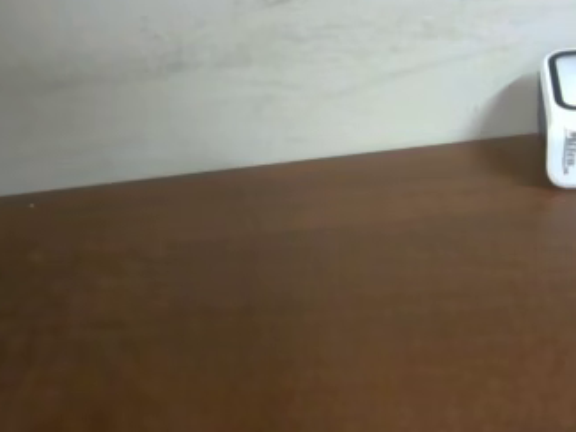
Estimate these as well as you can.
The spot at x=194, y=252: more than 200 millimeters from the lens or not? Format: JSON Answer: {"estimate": true}
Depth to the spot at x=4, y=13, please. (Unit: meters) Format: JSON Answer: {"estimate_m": 0.583}
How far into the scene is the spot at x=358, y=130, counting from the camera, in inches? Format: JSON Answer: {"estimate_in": 24.3}
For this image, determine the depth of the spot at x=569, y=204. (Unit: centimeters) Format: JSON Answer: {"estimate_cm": 46.7}
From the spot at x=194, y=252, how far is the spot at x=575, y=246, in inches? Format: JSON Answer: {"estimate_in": 11.8}
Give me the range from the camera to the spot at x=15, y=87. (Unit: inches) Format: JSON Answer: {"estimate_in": 24.5}
